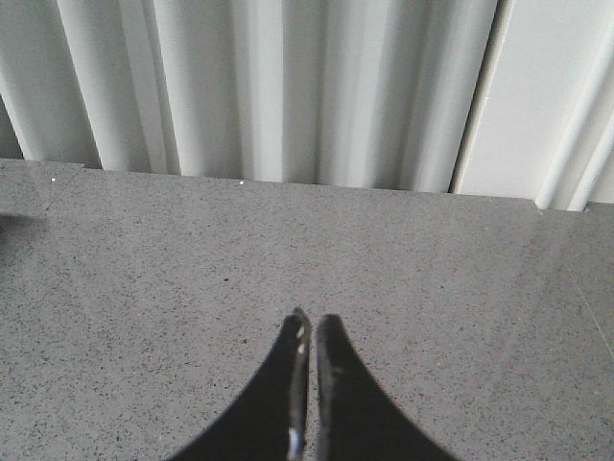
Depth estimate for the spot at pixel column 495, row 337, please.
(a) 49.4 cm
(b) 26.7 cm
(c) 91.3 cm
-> a
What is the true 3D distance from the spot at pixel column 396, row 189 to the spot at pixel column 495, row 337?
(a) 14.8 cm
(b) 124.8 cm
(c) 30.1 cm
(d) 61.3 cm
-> c
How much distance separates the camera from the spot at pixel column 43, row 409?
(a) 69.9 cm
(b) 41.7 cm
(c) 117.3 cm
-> b
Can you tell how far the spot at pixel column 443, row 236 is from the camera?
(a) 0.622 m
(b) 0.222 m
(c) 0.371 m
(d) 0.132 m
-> a
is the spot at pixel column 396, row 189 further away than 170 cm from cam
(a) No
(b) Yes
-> a
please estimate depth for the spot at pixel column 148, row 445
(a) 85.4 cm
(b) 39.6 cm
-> b
